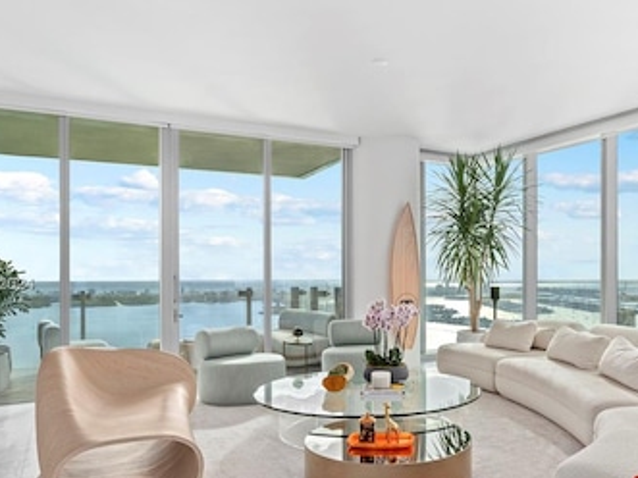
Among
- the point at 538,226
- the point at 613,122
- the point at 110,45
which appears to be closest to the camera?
the point at 110,45

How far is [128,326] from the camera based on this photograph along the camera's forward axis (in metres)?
6.48

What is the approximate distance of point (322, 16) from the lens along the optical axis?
158 inches

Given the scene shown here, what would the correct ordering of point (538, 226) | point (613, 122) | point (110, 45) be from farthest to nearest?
point (538, 226) > point (613, 122) > point (110, 45)

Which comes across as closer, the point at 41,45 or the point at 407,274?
the point at 41,45

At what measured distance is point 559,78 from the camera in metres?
5.01

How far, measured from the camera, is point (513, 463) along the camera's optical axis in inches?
141

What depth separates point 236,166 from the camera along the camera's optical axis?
7.04m

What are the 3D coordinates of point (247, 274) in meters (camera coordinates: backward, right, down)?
(-6.98, -0.76, 0.41)

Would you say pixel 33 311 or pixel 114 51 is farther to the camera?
pixel 33 311

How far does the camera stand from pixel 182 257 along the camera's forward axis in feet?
21.9

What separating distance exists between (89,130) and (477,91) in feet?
12.4

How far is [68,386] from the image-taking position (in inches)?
141

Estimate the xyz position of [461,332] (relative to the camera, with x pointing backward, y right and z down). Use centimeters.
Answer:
(-684, 165, 108)

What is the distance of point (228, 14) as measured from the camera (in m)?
4.05

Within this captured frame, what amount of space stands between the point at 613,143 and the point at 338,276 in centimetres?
350

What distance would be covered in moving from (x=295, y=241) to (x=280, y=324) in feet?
3.21

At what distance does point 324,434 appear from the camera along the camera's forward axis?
3.89m

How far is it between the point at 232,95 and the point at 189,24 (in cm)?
163

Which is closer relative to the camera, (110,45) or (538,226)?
(110,45)

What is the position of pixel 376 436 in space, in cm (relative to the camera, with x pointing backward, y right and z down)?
(-335, 33, 111)

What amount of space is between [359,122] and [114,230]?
2.75 metres

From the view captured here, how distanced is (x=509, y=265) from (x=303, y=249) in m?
2.58
